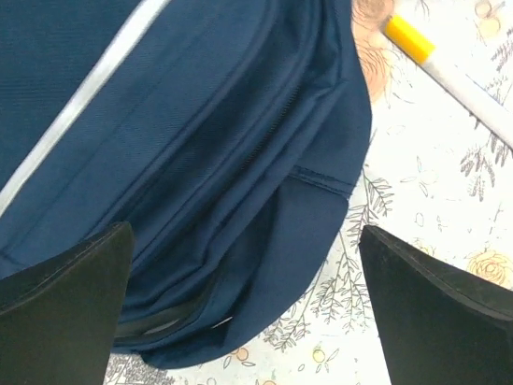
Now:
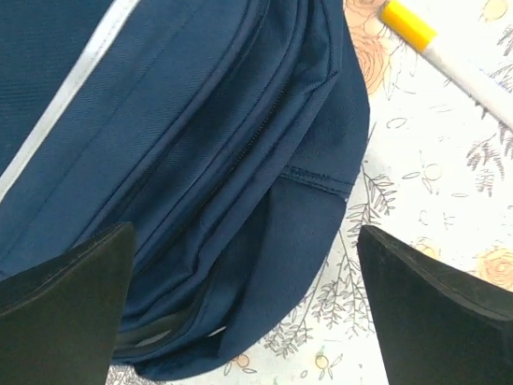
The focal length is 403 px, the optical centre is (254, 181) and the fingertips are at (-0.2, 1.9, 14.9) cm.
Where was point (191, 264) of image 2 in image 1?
[200, 257]
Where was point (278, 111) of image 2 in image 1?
[289, 114]
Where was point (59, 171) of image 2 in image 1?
[76, 165]
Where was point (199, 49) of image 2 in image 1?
[218, 54]
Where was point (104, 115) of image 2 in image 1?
[122, 113]
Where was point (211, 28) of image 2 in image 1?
[229, 35]
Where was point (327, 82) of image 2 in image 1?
[336, 89]
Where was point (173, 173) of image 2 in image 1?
[186, 171]
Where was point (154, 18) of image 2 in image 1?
[176, 23]
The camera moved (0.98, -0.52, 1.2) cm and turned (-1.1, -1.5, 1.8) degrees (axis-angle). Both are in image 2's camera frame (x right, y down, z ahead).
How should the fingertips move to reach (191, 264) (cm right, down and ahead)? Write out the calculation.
Same point in image 1: (200, 257)
Lens distortion: small
With the camera's turn undone = (200, 257) rotated by (1.1, 1.5, -1.8) degrees = (213, 250)
Parallax in x = 213 - 191 = 22 px
Pixels from centre = 213 - 254 = -41 px
Depth = (focal length * move right - pixels from centre * move ahead) / parallax = (403 * 0.98 - (-41) * 1.2) / 22 = (394.94 - (-49.2)) / 22 = 444.14 / 22 = 20.2 cm
Right of the camera = (x - centre x) * depth / focal length = (191 - 254) * 20.2 / 403 = -3.2 cm
Down from the camera = (y - centre y) * depth / focal length = (264 - 181) * 20.2 / 403 = 4.2 cm
From the fingertips = (right, down, depth) - fingertips = (-3.2, 4.2, 20.2) - (-0.2, 1.9, 14.9) = (-3.0, 2.3, 5.3) cm
Between the fingers? no
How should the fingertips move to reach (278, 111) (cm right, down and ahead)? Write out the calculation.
Same point in image 1: (289, 114)
Lens distortion: small
With the camera's turn undone = (289, 114) rotated by (1.1, 1.5, -1.8) degrees = (298, 105)
Parallax in x = 298 - 278 = 20 px
Pixels from centre = 298 - 254 = 44 px
Depth = (focal length * move right - pixels from centre * move ahead) / parallax = (403 * 0.98 - 44 * 1.2) / 20 = (394.94 - 52.8) / 20 = 342.14 / 20 = 17.1 cm
Right of the camera = (x - centre x) * depth / focal length = (278 - 254) * 17.1 / 403 = 1.0 cm
Down from the camera = (y - centre y) * depth / focal length = (111 - 181) * 17.1 / 403 = -3.0 cm
From the fingertips = (right, down, depth) - fingertips = (1.0, -3.0, 17.1) - (-0.2, 1.9, 14.9) = (1.2, -4.9, 2.2) cm
Between the fingers? no
